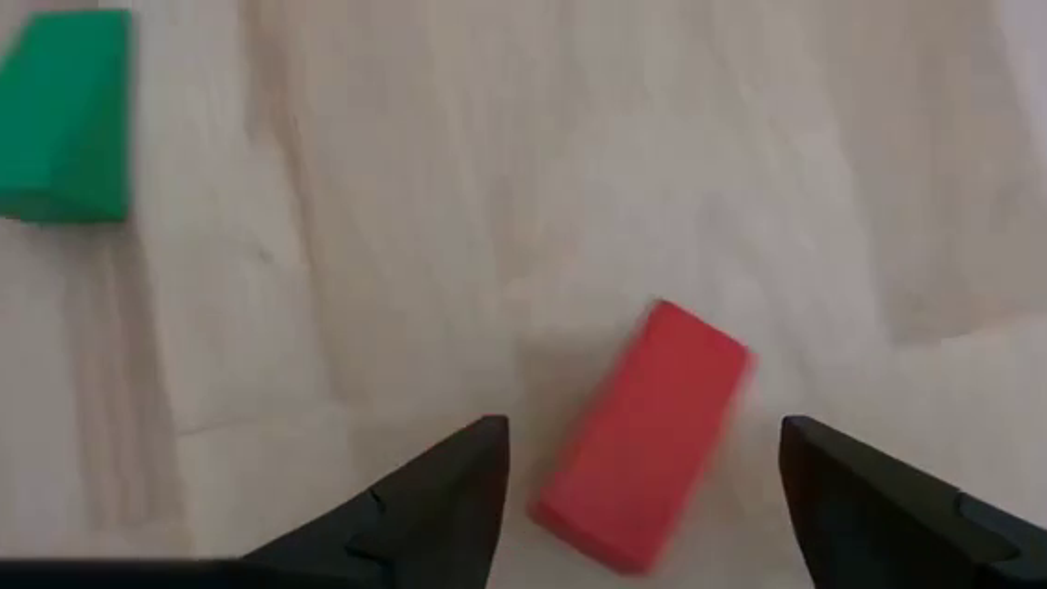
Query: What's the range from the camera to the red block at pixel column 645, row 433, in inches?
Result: approx. 5.3in
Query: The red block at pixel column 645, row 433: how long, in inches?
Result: approx. 2.3in
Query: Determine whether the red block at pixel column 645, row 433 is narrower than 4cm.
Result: yes
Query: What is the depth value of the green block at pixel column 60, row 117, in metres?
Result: approx. 0.151m
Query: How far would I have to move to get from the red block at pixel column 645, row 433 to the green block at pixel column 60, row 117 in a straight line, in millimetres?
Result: approx. 165mm
